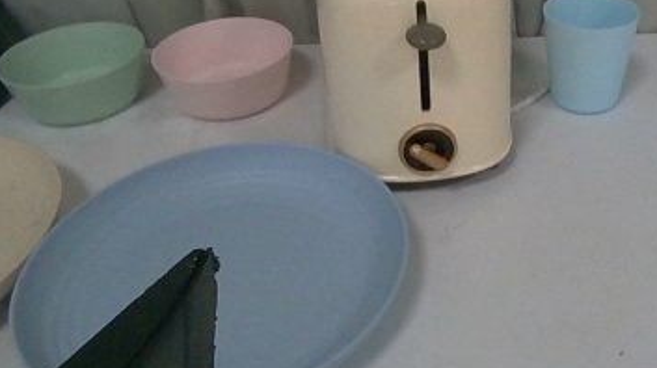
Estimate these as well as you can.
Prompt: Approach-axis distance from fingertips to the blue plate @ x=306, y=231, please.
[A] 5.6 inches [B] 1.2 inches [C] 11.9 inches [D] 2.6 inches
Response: [C]

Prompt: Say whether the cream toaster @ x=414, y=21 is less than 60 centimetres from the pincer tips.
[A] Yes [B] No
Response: [A]

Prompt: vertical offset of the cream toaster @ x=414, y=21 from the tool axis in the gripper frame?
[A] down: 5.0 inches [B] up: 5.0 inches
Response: [A]

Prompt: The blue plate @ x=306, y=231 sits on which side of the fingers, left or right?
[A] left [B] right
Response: [A]

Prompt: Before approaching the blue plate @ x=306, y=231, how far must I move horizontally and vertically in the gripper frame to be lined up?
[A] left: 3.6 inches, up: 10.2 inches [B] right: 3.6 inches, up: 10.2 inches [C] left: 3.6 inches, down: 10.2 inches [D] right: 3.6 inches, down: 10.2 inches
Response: [C]

